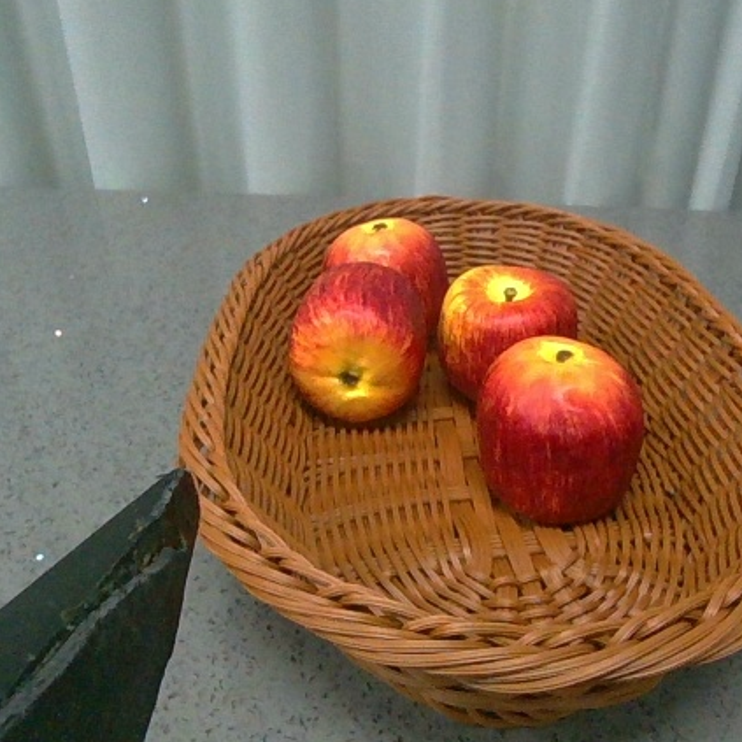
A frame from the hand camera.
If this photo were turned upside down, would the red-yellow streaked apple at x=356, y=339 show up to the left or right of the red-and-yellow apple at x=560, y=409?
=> right
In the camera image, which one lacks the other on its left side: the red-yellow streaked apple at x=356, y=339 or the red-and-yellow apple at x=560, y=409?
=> the red-yellow streaked apple
